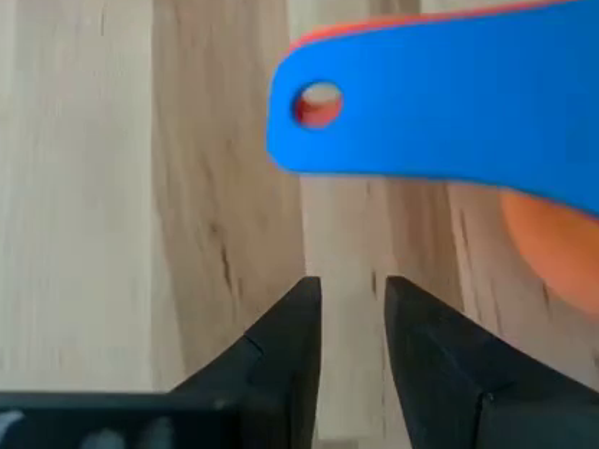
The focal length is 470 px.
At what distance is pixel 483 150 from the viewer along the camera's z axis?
0.268 feet

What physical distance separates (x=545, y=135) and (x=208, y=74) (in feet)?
0.341

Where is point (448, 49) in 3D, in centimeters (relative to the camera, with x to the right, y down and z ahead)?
(2.8, -3.3, 8.7)

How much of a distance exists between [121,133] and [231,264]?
5.3 cm

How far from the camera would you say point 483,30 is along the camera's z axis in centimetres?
8.6

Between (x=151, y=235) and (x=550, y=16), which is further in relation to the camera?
(x=151, y=235)

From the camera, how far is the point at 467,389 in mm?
62

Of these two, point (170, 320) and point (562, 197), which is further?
point (170, 320)

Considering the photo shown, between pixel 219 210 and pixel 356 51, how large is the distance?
0.213 ft

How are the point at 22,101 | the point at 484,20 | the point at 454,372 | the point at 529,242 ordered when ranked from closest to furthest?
the point at 454,372
the point at 484,20
the point at 529,242
the point at 22,101

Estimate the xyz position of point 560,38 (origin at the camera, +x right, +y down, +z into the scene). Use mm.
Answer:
(48, -35, 84)

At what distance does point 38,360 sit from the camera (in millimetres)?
129

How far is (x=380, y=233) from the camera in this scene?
5.37 inches

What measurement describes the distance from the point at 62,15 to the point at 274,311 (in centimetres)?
13.0

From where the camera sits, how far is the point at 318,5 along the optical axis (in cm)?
15.3

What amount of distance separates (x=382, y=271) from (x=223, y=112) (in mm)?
68

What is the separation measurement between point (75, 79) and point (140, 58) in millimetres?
21

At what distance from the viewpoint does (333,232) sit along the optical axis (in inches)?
5.37

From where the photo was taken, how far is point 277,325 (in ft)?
0.256

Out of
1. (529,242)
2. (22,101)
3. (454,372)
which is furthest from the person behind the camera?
(22,101)

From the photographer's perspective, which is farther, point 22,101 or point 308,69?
point 22,101

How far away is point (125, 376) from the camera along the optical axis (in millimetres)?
128

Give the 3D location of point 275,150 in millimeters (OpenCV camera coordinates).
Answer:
(-5, -15, 95)
